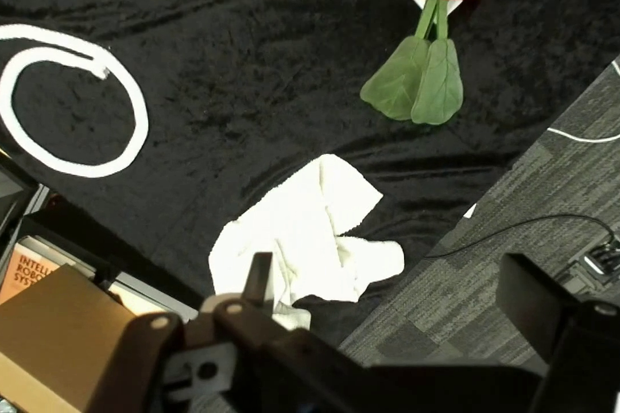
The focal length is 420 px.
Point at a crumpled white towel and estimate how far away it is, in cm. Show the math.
Pixel: (295, 230)
Endpoints: (265, 194), (336, 300)
Span in pixels = sqrt((336 - 265)^2 + (300 - 194)^2) = 128 px
Physical span ≈ 16.2 cm
Depth = focal length * physical span / span in pixels = 420 * 16.2 / 128 = 53.2 cm
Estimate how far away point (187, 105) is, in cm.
48.6
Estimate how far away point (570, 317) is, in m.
0.120
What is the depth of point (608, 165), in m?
1.269
